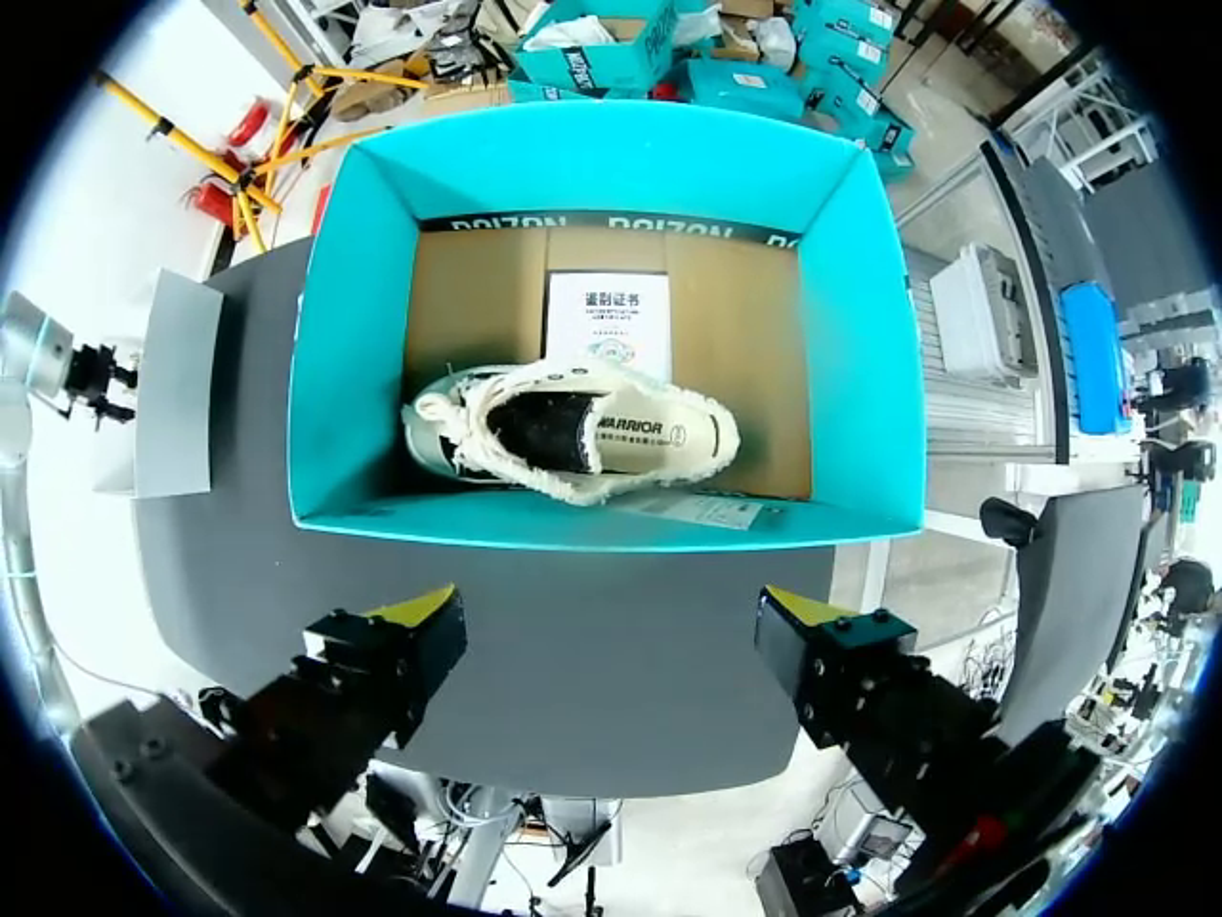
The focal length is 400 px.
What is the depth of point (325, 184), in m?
1.069
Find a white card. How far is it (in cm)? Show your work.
Position in the image: (613, 316)
Edge pixels: (547, 324), (669, 327)
Apparent span = √((669 - 547)² + (327 - 324)²) = 122 px
Physical span ≈ 11.0 cm
Distance = focal length × physical span / apparent span = 400 × 11.0 / 122 = 36.1 cm
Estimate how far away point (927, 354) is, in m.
0.939
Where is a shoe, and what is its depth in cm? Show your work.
Position in the image: (579, 430)
Edge pixels: (566, 362), (574, 503)
Apparent span = √((574 - 566)² + (503 - 362)²) = 141 px
Physical span ≈ 8.9 cm
Distance = focal length × physical span / apparent span = 400 × 8.9 / 141 = 25.2 cm
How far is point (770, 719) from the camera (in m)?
0.356
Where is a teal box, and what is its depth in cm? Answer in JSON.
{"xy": [816, 201], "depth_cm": 27.4}
